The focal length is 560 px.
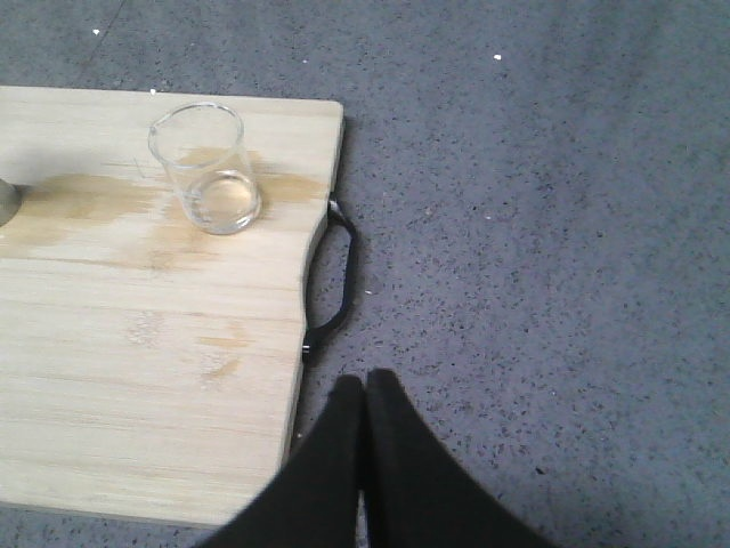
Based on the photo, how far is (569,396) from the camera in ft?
0.94

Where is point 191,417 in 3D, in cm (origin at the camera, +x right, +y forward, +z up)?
(-8.4, 26.6, -7.3)

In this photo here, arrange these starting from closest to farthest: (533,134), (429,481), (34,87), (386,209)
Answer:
(429,481) → (386,209) → (533,134) → (34,87)

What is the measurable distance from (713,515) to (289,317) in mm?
220

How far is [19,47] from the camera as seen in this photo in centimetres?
46.7

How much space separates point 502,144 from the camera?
39.0 cm

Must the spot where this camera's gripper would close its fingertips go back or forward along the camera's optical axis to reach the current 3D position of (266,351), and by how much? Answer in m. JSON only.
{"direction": "forward", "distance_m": 0.168}

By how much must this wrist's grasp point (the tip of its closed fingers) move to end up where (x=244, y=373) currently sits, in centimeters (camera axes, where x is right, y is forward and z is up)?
(-6.3, 16.0, -2.4)

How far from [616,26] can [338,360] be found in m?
0.37

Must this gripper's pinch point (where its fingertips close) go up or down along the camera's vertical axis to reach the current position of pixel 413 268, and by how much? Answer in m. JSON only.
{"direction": "up", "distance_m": 0.028}

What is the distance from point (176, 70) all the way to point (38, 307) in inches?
8.98

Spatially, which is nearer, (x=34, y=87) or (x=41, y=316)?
(x=41, y=316)

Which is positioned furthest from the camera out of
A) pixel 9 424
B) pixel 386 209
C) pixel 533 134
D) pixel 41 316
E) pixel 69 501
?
pixel 533 134

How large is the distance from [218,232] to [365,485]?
251 millimetres

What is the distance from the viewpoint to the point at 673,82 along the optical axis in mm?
420

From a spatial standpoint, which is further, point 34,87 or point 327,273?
point 34,87

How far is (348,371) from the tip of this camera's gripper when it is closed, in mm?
183

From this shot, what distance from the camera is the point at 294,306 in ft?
0.98

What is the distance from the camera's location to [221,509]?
0.24m

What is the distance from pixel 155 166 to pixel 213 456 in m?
0.20

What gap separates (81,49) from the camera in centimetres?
46.3

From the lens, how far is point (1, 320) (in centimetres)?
29.9

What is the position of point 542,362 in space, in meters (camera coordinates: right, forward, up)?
(0.092, 0.298, -0.053)

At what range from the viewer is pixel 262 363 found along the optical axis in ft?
0.92

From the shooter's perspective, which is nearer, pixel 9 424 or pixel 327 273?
pixel 9 424

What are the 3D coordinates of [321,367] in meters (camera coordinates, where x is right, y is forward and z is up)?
(-0.026, 0.299, -0.056)

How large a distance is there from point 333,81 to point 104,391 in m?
0.28
